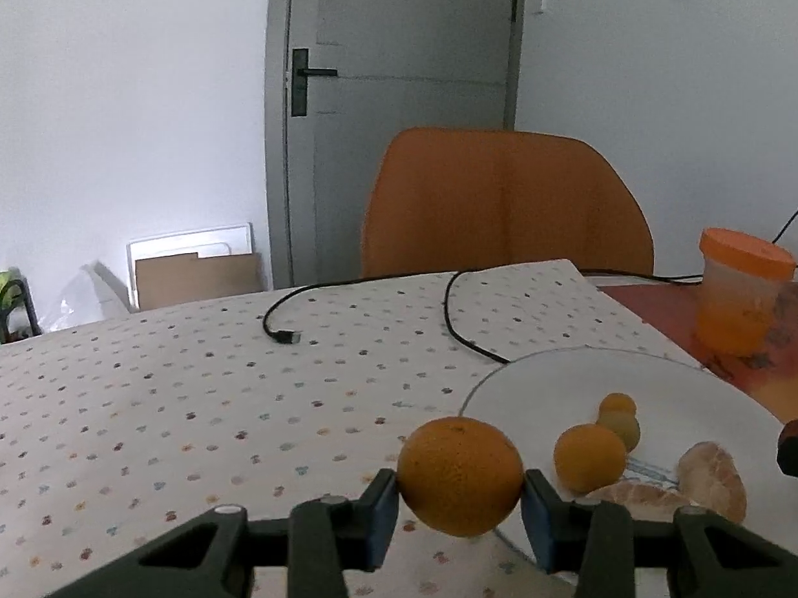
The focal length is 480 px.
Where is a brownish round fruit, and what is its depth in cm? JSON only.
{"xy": [459, 469], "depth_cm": 13.8}
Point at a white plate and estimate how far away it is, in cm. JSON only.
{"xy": [545, 393], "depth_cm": 29.3}
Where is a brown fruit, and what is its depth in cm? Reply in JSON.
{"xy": [620, 402], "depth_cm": 29.0}
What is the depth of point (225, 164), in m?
1.337
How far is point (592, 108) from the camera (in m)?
1.195
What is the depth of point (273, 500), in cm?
23.4
